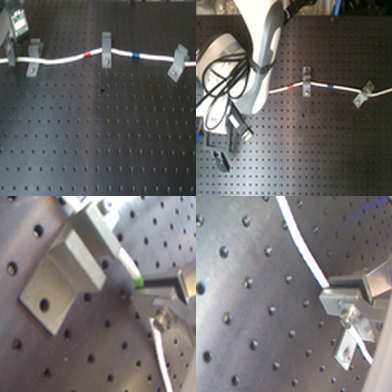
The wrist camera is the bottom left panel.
measured depth of point <186, 222> ... 232 mm
point <62, 205> range from camera ... 131 mm
point <107, 243> depth value ... 108 mm
